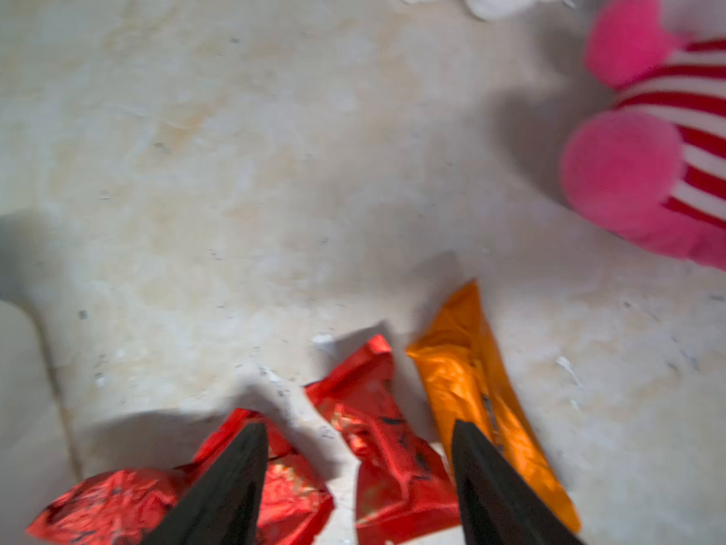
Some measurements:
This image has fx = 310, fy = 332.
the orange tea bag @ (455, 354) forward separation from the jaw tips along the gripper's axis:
2.4 in
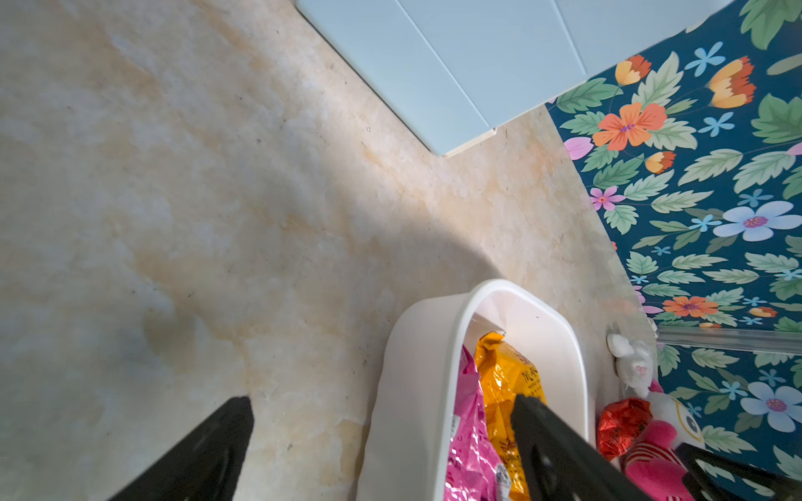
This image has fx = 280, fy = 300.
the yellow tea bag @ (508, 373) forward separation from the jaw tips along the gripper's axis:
2.4 in
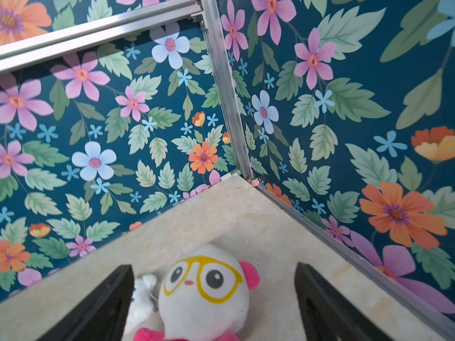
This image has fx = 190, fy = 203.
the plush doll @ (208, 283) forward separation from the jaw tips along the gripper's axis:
3.3 in
